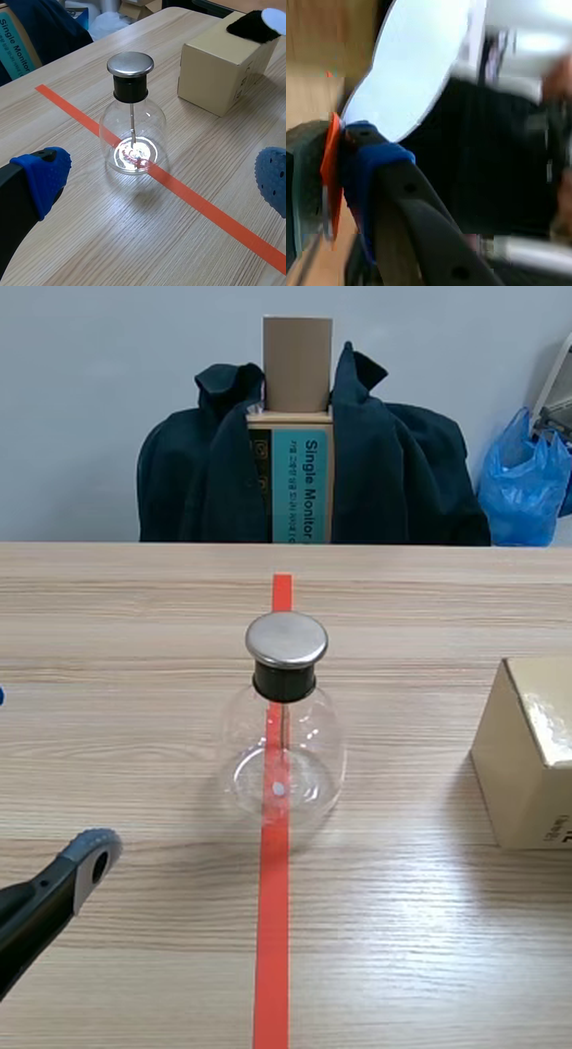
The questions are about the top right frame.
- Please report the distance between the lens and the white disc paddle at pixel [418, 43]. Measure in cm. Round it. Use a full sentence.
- In camera coordinates, the white disc paddle at pixel [418, 43] has a depth of 15 cm.
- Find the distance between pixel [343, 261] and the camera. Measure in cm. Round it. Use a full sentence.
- Looking through the camera, pixel [343, 261] is about 61 cm away.
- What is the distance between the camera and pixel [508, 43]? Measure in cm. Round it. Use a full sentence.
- The depth of pixel [508, 43] is 288 cm.
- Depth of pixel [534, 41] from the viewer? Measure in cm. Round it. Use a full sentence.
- Pixel [534, 41] sits 283 cm from the camera.
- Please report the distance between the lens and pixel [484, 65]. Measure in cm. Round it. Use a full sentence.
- The distance between the lens and pixel [484, 65] is 279 cm.
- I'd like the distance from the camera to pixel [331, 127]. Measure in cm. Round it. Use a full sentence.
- Along the camera's viewing axis, pixel [331, 127] is 11 cm out.
